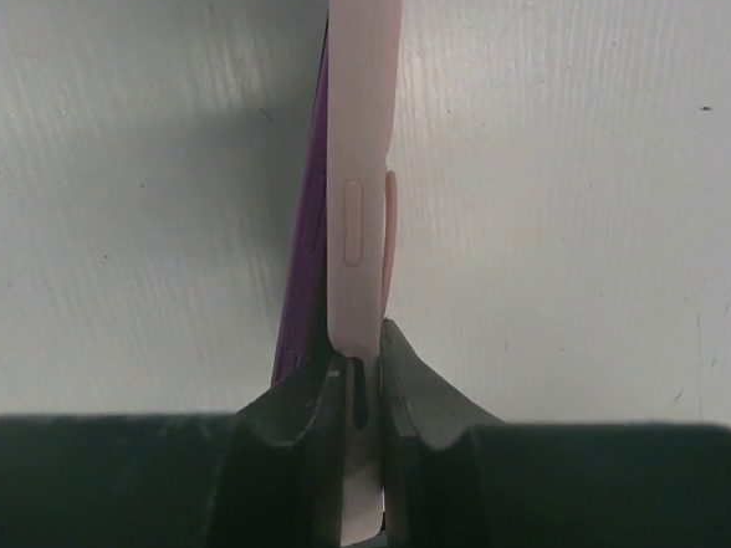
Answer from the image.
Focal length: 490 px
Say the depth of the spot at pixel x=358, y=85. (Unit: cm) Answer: 9.3
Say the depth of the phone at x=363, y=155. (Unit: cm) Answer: 9.7
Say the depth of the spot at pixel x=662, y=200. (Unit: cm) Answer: 19.3
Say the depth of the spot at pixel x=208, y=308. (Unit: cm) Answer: 18.7
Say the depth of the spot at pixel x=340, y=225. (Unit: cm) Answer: 10.1
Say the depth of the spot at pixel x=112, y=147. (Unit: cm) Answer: 15.9
